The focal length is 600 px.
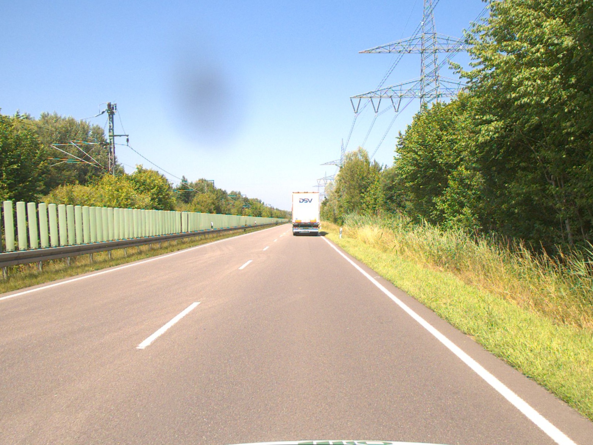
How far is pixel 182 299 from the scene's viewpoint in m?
11.6

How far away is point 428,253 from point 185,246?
1636 cm

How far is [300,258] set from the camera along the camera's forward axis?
24.1 metres

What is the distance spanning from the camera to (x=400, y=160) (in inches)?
1255

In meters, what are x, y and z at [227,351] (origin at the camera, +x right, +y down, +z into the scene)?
(-0.81, 1.44, 7.04)

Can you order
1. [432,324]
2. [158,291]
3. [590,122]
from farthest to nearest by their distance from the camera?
1. [158,291]
2. [590,122]
3. [432,324]

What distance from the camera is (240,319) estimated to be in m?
9.32

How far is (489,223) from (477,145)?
245 inches

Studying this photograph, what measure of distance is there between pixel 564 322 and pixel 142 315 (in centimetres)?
674

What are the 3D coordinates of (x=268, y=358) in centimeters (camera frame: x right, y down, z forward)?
(-30, 144, 667)

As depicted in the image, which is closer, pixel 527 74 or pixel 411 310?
pixel 411 310

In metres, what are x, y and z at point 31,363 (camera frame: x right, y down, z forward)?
(-2.79, 1.42, 6.40)

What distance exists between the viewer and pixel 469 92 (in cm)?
1755

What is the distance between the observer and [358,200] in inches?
2825

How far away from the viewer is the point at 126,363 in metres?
6.46

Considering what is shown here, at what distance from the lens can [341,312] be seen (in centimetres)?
1008

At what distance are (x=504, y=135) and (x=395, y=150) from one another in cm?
1559

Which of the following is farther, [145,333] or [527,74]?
[527,74]

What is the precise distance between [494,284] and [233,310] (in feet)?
20.9

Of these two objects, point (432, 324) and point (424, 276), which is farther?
point (424, 276)

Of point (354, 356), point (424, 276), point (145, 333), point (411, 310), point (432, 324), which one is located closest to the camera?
point (354, 356)

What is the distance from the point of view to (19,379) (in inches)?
231

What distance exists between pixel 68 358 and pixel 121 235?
720 inches
